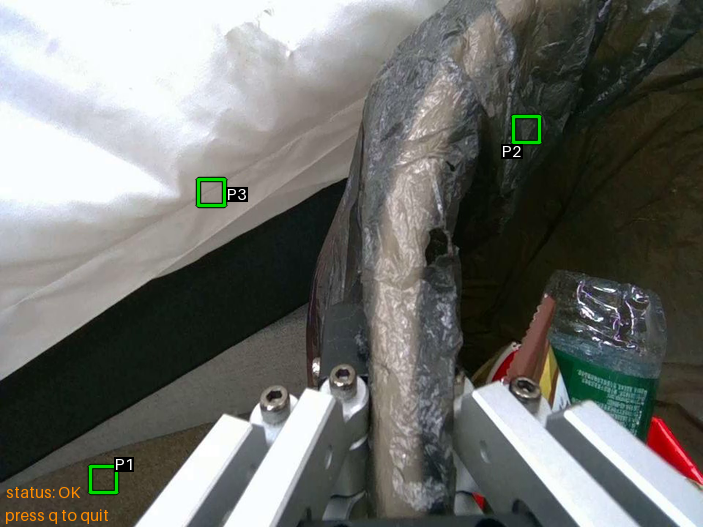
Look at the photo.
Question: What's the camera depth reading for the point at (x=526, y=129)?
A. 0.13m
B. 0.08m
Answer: A. 0.13m

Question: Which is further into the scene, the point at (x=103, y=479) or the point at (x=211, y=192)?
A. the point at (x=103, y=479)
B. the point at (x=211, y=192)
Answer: A. the point at (x=103, y=479)

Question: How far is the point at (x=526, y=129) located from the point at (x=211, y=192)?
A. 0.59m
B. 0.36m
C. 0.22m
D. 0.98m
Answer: C. 0.22m

